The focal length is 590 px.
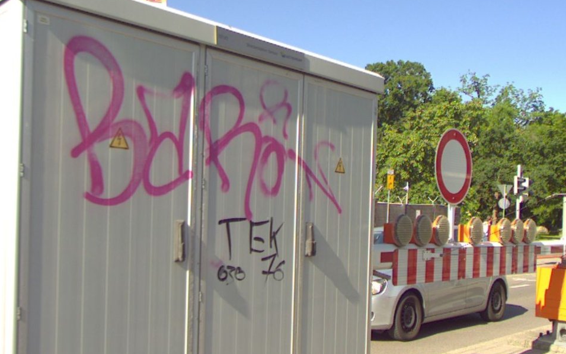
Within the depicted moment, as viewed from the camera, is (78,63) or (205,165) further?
(205,165)

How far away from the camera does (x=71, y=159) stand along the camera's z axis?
6.72 ft

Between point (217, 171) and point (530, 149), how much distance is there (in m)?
51.4

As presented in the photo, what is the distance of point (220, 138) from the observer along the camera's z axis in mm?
2577

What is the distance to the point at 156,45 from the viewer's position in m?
2.29

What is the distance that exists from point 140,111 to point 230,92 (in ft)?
1.59

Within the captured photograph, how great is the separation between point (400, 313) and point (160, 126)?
19.0 ft

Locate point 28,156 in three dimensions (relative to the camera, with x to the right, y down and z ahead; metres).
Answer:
(-0.86, -0.07, 1.90)

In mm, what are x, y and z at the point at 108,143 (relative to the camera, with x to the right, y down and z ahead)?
(-661, -126, 2172)

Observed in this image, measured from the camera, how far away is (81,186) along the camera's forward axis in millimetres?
2061

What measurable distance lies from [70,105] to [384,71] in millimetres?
1974

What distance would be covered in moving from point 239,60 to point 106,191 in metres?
0.88

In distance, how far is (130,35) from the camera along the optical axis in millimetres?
2221

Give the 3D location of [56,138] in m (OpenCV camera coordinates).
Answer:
(-0.79, -0.13, 1.98)

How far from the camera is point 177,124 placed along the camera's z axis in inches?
94.2

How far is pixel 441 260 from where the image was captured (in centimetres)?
465

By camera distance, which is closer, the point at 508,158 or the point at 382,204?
the point at 382,204

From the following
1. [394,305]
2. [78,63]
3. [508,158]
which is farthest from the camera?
[508,158]

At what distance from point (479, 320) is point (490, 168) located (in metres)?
42.4

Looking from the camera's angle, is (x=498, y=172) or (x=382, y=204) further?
(x=498, y=172)

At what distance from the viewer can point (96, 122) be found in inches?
82.5

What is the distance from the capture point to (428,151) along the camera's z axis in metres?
35.1

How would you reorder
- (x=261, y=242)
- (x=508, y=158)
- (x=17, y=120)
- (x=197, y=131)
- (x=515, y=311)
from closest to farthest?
(x=17, y=120) → (x=197, y=131) → (x=261, y=242) → (x=515, y=311) → (x=508, y=158)
